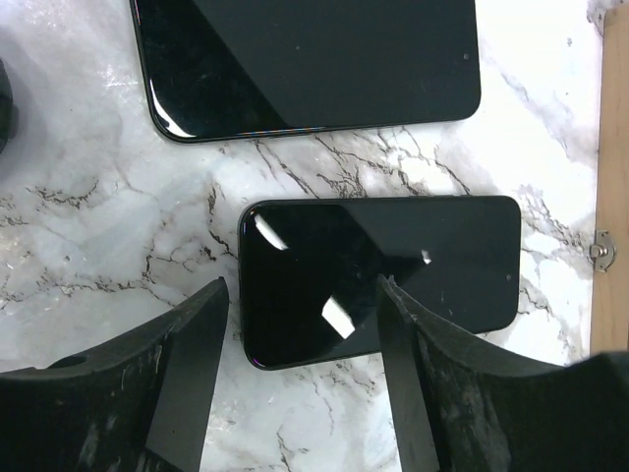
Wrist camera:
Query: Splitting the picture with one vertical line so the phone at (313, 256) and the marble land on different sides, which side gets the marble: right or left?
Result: left
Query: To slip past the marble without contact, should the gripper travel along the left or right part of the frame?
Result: right
